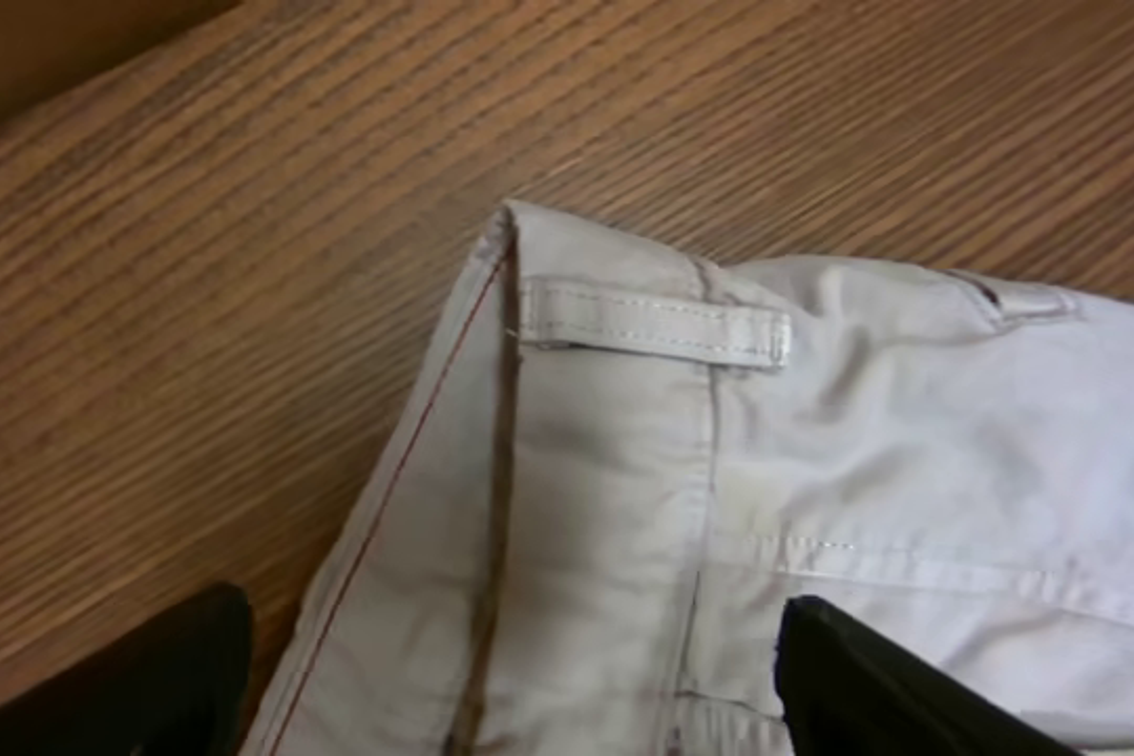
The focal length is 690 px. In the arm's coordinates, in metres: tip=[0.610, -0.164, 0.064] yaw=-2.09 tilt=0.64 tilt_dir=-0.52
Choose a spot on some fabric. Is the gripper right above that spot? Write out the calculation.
Fabric: pixel (706, 442)
Spot straight below the gripper: (513, 584)
Gap right in the image ≈ 0.039 m
Gap up in the image ≈ 0.029 m
Image right, in the arm's axes = (cos(yaw), sin(yaw)) = (cos(-2.09), sin(-2.09)) = (-0.496, -0.868)
Image up, in the arm's axes = (-sin(yaw), cos(yaw)) = (0.868, -0.496)
Move = gap right × image right + gap up × image up = 0.039 × (-0.496, -0.868) + 0.029 × (0.868, -0.496) = (0.006, -0.048) m
Goal = tip + move = (0.610, -0.164) + (0.006, -0.048) = (0.616, -0.212) m
Distance to move = √(0.006² + (-0.048)²) = 0.048 m
Lined up (within 0.02 m)? 0.048 ≥ 0.02, so no
